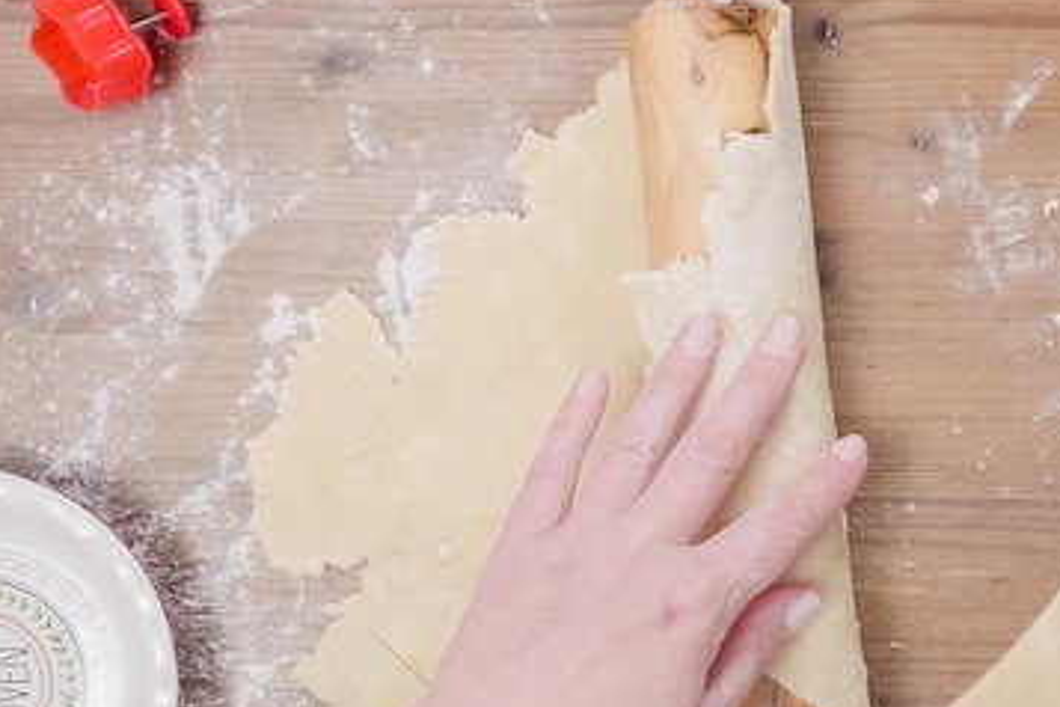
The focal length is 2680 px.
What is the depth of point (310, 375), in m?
1.018
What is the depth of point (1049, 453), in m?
1.036
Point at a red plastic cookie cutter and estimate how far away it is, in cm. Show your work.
Location: (99, 43)
Opposite edges: (28, 40), (185, 37)
Size in pixels = √((185 - 28)² + (40 - 37)²) = 157 px
True size ≈ 5.8 cm
Distance from the camera = focal length · true size / size in pixels = 2680 · 5.8 / 157 = 99.0 cm
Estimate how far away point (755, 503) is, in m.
0.966
